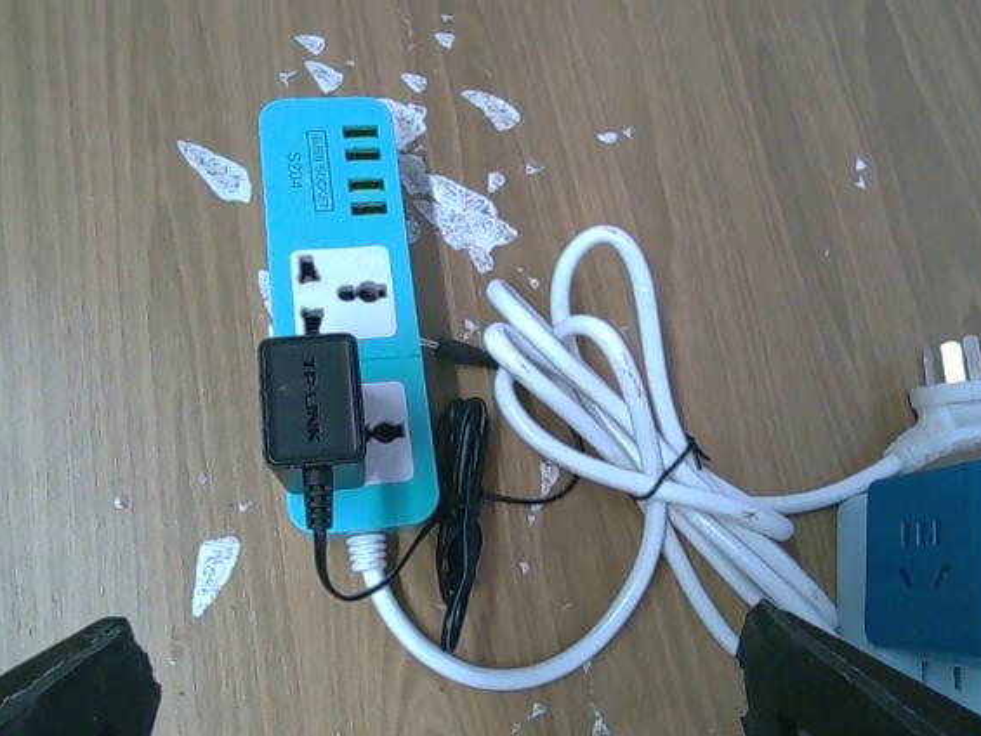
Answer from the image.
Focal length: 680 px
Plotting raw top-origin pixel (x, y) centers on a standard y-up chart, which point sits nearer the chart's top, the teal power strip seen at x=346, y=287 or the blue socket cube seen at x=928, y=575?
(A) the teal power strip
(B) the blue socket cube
B
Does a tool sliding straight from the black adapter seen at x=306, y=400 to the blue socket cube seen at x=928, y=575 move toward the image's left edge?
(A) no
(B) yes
A
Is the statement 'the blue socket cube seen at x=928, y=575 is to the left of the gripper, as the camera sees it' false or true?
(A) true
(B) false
B
